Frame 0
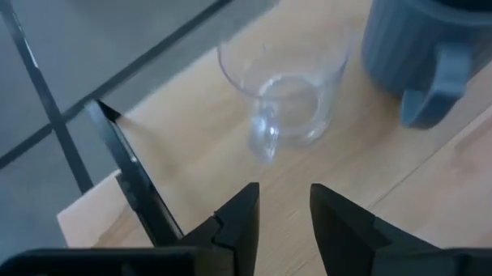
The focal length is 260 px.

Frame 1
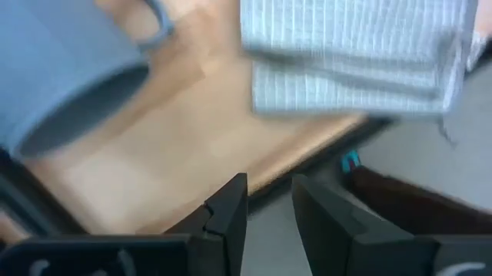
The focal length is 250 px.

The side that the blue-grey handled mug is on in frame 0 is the right.
